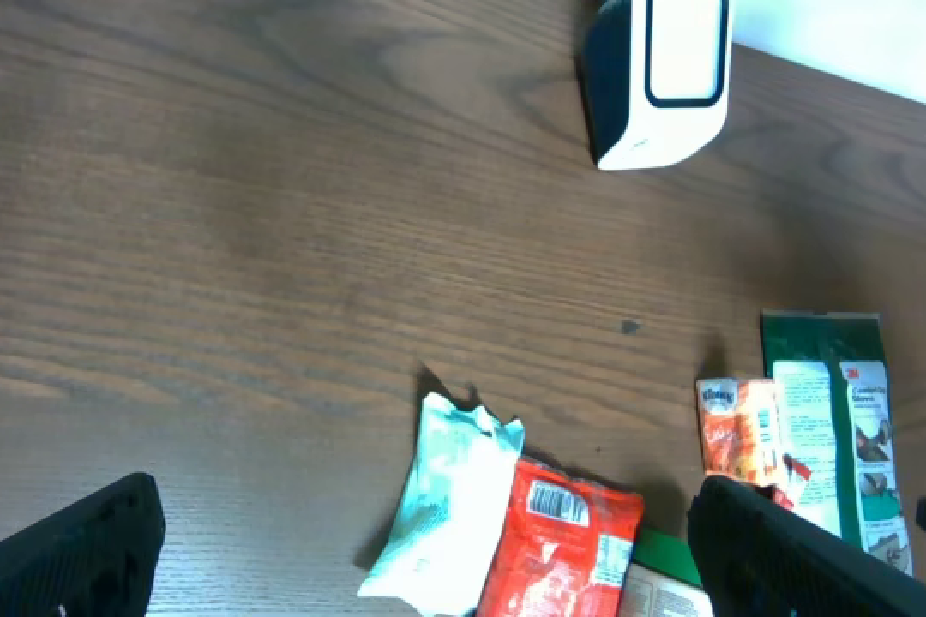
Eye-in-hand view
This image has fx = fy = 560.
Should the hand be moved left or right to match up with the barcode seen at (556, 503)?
Right

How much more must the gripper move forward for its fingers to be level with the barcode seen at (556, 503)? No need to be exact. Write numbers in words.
Twenty centimetres

